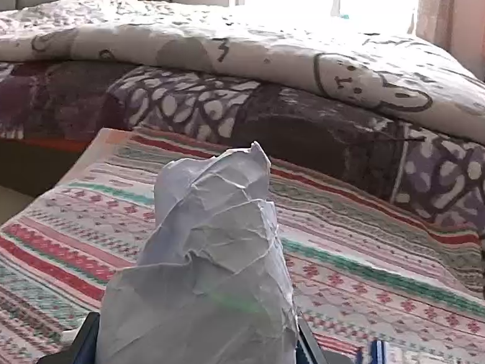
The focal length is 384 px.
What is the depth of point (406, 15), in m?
1.920
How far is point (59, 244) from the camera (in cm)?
43.0
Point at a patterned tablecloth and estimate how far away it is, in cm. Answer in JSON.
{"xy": [54, 276], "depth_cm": 38.9}
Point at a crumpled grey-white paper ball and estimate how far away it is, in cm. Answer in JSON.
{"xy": [203, 332], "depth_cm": 8.5}
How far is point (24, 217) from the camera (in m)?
0.470
